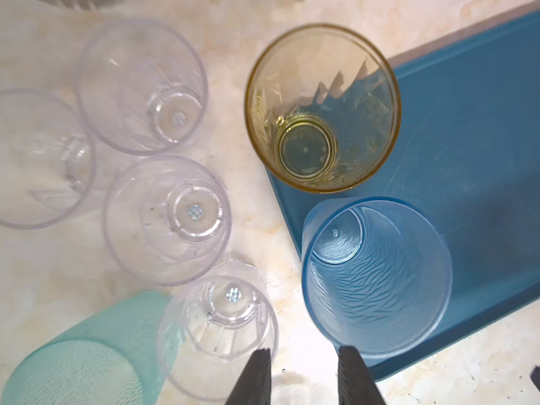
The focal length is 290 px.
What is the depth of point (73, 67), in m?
0.266
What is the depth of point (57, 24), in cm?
26.3
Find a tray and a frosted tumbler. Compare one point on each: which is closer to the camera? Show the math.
Tray: at (511, 162), depth: about 31.7 cm
Frosted tumbler: at (83, 389), depth: about 17.5 cm
Depths: 17.5 < 31.7
Answer: frosted tumbler
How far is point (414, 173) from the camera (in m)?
0.303
